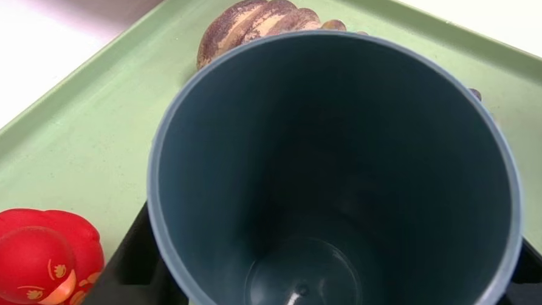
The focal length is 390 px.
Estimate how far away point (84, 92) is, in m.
0.215
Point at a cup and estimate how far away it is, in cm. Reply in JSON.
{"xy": [333, 200], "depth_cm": 14.9}
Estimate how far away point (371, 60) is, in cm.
9.6
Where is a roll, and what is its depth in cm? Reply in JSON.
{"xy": [256, 18], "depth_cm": 18.8}
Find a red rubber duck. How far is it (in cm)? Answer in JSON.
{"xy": [33, 267], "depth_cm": 12.8}
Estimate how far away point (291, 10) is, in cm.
19.3
